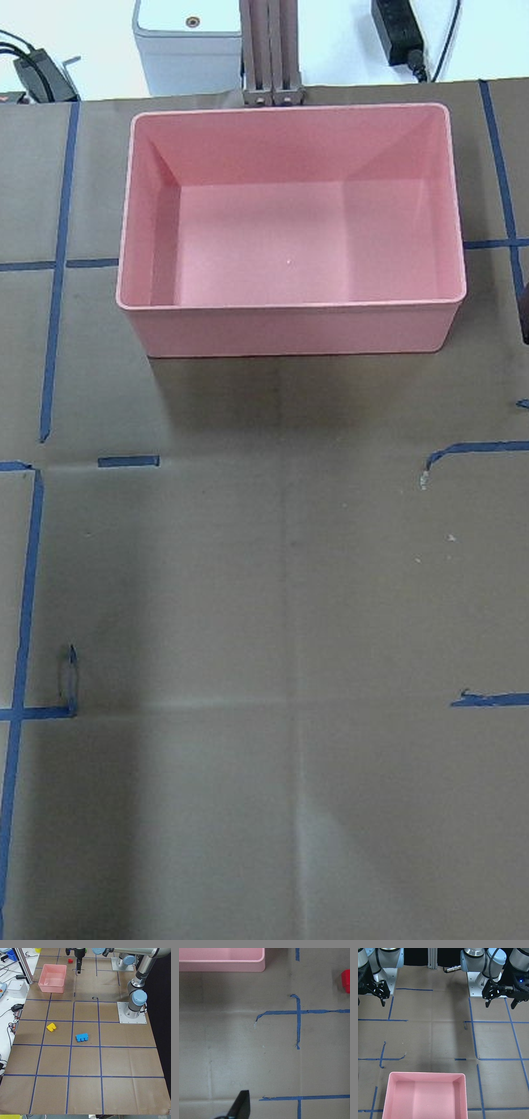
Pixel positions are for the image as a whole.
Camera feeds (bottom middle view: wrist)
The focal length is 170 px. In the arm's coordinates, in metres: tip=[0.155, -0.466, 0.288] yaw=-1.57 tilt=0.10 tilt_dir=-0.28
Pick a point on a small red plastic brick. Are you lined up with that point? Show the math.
Small red plastic brick: at (349, 979)
Spot straight below the gripper: (288, 1053)
Offset right in the image ≈ 0.156 m
Offset up in the image ≈ 0.186 m
Image right, in the arm's axes = (cos(yaw), sin(yaw)) = (cos(-1.57), sin(-1.57)) = (0.001, -1.000)
Image up, in the arm's axes = (-sin(yaw), cos(yaw)) = (1.000, 0.001)
Move = offset right × image right + offset up × image up = 0.156 × (0.001, -1.000) + 0.186 × (1.000, 0.001) = (0.186, -0.156) m
Goal = tip + move = (0.155, -0.466) + (0.186, -0.156) = (0.341, -0.622) m
Length of the move = √(0.186² + (-0.156)²) = 0.243 m
Lined up (within 0.02 m)? 0.243 ≥ 0.02, so no
